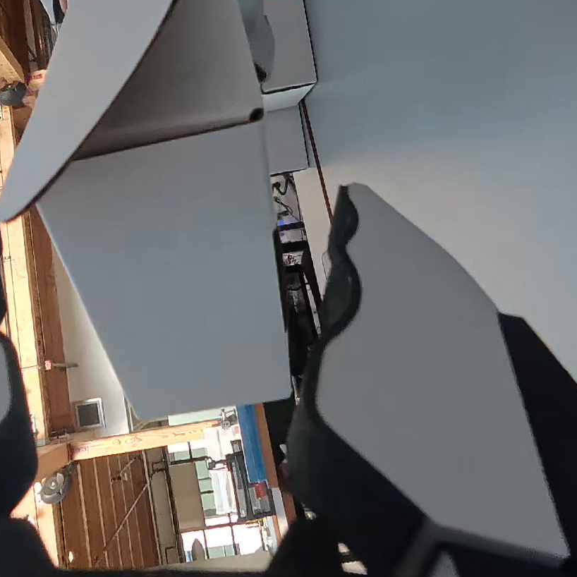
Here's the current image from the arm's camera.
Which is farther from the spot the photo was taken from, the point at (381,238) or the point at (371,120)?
The point at (371,120) is further.
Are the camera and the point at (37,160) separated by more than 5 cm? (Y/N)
Y
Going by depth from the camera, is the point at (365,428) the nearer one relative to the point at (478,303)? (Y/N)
Y
